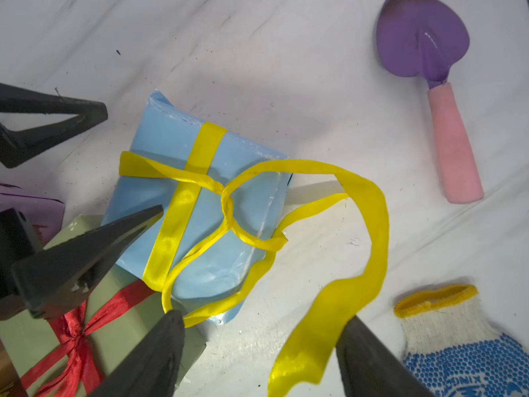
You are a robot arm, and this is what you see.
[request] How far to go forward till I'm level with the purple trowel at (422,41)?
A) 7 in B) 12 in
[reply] A
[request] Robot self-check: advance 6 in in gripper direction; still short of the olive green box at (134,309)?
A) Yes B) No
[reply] B
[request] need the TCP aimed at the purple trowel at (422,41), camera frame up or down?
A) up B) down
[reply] A
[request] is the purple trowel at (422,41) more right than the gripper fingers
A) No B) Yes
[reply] B
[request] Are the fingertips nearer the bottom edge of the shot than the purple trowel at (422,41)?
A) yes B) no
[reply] A
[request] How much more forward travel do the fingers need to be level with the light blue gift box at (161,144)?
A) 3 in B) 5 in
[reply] B
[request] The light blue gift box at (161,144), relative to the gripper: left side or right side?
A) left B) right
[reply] A
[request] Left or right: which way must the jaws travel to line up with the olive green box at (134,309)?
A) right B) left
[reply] B
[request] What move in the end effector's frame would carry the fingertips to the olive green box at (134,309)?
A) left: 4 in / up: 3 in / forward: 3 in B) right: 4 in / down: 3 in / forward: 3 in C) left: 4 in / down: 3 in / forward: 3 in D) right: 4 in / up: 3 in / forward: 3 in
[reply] C
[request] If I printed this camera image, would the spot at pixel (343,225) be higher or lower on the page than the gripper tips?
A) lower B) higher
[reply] B
